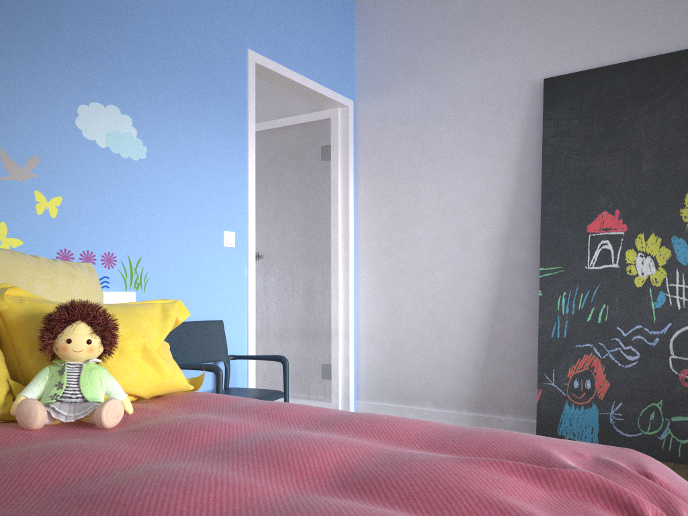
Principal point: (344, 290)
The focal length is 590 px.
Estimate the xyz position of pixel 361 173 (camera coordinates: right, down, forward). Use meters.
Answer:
(0.12, -0.80, 4.07)

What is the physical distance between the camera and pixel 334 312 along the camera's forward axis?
403 cm

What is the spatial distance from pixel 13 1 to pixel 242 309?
166cm

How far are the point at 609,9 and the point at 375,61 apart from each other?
57.8 inches

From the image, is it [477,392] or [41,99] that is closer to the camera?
[41,99]

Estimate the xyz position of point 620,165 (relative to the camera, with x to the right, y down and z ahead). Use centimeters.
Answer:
(143, -65, 307)

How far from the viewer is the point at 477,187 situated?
360 cm

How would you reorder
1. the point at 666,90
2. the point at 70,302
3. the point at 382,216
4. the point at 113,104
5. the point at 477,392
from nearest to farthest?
the point at 70,302, the point at 113,104, the point at 666,90, the point at 477,392, the point at 382,216

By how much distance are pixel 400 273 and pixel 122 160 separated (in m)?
1.92

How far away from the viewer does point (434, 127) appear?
12.3 feet

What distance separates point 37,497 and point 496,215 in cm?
303

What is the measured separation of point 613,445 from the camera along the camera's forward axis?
2.95m

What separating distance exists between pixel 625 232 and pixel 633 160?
0.37 metres

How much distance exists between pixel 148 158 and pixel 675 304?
2568 millimetres

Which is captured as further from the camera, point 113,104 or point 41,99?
point 113,104

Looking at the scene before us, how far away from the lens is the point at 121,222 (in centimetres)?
256

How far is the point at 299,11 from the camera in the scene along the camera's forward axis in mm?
3601

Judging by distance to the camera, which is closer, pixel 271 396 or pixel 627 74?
pixel 271 396

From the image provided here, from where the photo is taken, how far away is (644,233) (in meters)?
2.97

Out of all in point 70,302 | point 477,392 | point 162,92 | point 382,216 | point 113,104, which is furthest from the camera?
point 382,216

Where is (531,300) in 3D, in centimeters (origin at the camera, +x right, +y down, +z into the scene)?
(107, 6, 341)

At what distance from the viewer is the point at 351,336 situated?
4015 mm

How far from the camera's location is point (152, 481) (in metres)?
0.97
